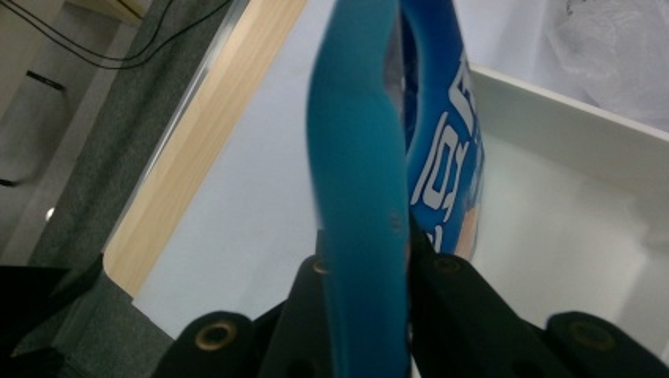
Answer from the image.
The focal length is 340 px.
More than 17cm between the camera and the surface at (300,103)?
[A] No [B] Yes
[B] Yes

In this picture, how far from the camera is the tray wall at (553,118)?
[A] 21.5cm [B] 90.1cm [C] 44.0cm
[A] 21.5cm

i need the depth for the surface at (633,318)
[A] 23.5cm [B] 48.7cm [C] 100.8cm [D] 11.3cm
[A] 23.5cm

Does the surface at (193,276) lie beyond 17cm of the camera?
[A] Yes [B] No
[A] Yes

